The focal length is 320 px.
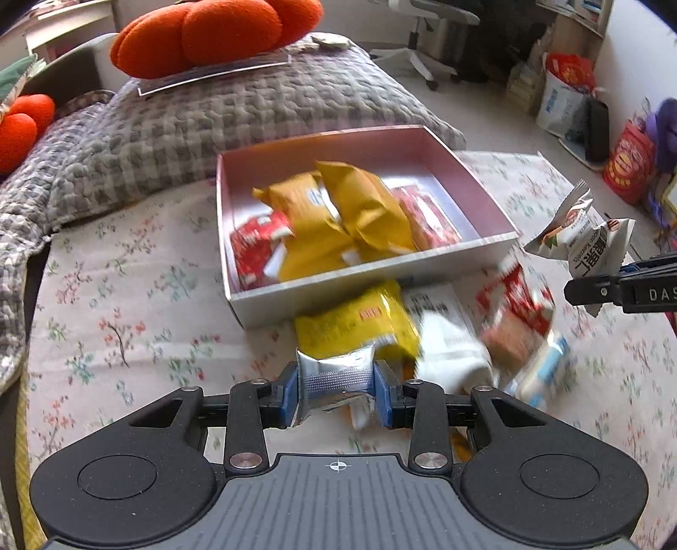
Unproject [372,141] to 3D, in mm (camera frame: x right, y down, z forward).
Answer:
(40, -181, 348)

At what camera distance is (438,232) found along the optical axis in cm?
27.0

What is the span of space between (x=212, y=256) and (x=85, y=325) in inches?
5.91

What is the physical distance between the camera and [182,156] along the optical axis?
1.041 ft

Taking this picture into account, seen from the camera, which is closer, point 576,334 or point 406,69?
point 576,334

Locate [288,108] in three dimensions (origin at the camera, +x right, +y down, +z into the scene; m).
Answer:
(-0.063, -0.226, 0.337)

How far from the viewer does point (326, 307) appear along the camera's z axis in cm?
24.7

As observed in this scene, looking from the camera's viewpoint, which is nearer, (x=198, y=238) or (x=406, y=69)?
(x=198, y=238)

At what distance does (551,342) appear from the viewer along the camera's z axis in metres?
0.221

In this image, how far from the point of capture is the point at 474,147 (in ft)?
3.523

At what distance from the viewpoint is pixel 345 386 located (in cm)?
13.8

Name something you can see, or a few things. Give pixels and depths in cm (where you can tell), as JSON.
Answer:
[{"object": "red-and-white wrapper", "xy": [518, 296], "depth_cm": 23.7}, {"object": "white bag", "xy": [448, 343], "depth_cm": 19.4}, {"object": "shallow pink box", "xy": [372, 275], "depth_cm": 23.0}, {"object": "white pyramid-shaped packet", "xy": [588, 236]}, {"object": "small silver foil packet", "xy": [334, 377], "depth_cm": 13.8}, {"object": "bright yellow pouch", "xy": [360, 321], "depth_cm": 21.5}]

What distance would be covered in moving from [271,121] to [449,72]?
68.37 inches

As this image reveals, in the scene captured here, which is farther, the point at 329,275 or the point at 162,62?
the point at 162,62

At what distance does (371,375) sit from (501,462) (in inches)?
3.37

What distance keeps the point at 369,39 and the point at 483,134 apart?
1.281m

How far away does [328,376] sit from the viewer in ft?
0.454

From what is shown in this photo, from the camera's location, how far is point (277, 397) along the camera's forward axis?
9.9 cm
